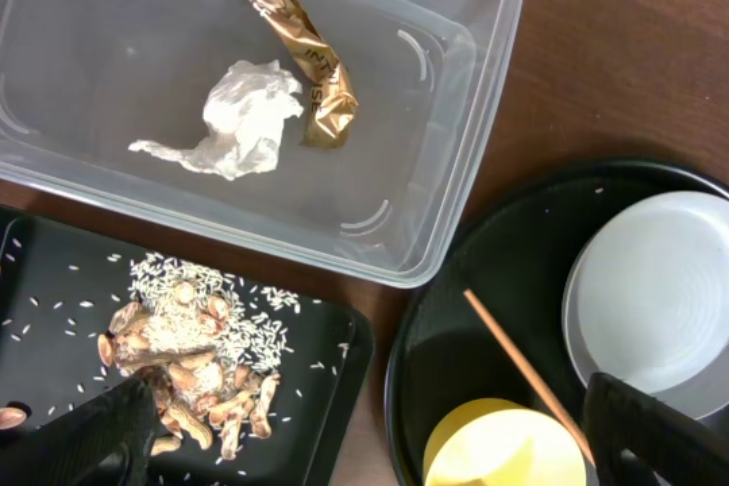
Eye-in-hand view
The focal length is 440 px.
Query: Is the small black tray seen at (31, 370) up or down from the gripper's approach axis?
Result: down
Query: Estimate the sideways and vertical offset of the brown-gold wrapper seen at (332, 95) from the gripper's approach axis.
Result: left 26 mm / up 34 mm
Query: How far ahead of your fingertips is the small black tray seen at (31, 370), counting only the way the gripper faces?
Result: 164 mm
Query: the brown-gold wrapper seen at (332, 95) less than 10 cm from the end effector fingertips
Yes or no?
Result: no
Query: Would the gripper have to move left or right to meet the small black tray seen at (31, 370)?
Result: left
